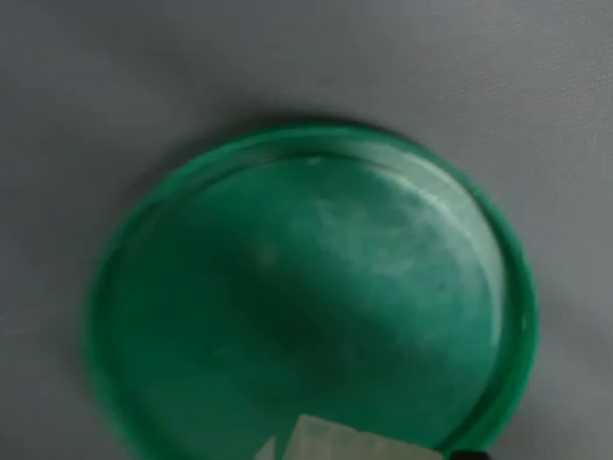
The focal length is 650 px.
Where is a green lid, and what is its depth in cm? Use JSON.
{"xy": [317, 269], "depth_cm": 12.7}
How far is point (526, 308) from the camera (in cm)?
12.8
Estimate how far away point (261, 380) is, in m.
0.136
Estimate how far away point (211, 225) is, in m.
0.123
